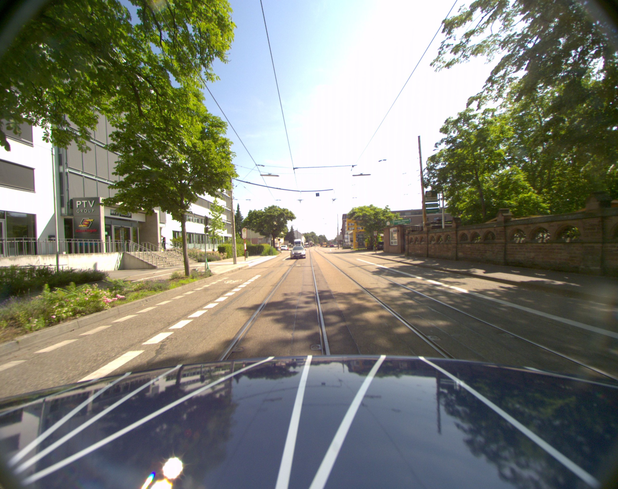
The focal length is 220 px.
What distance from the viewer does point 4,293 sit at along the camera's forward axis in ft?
24.8

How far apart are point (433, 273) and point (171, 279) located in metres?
13.3

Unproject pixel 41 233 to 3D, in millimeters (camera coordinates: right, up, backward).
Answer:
(-18333, 933, -14813)

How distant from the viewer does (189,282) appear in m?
10.2

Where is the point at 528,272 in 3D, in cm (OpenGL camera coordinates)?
(957, -110, -952)

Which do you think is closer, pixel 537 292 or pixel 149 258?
pixel 537 292

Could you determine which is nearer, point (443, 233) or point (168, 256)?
point (443, 233)

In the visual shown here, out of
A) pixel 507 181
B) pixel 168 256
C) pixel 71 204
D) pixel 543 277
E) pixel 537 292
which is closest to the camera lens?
pixel 537 292

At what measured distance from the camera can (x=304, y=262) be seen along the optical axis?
19534 millimetres

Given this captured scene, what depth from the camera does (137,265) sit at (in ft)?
51.9

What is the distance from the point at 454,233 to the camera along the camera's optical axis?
14437 mm

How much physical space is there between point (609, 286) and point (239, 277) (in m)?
14.4

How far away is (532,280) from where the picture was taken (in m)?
8.14

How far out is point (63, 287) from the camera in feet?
30.5

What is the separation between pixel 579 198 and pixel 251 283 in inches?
1426

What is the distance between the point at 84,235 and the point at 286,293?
58.1 feet

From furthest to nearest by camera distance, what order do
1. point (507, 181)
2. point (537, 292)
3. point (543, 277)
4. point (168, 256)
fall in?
1. point (168, 256)
2. point (507, 181)
3. point (543, 277)
4. point (537, 292)

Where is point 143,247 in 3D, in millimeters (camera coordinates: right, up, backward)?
(-16855, -113, -21892)

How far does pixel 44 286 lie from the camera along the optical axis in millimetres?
8941

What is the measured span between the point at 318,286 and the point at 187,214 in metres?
9.08

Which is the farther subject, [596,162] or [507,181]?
[507,181]

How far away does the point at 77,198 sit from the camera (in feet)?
51.4

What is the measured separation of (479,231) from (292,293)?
11.6 metres
